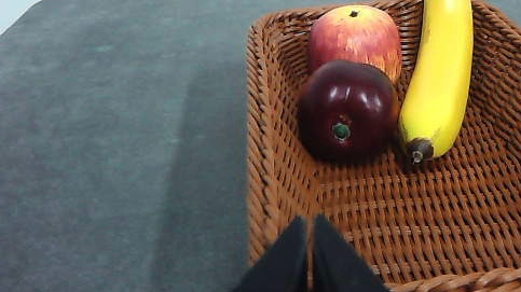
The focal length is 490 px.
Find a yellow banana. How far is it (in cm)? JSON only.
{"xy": [433, 111], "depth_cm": 29.6}
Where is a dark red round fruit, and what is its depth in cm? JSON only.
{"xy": [348, 107], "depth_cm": 28.8}
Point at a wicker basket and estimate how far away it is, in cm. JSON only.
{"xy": [519, 225], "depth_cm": 26.8}
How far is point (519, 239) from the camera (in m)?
0.260
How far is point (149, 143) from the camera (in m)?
0.367
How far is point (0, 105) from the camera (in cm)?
42.9
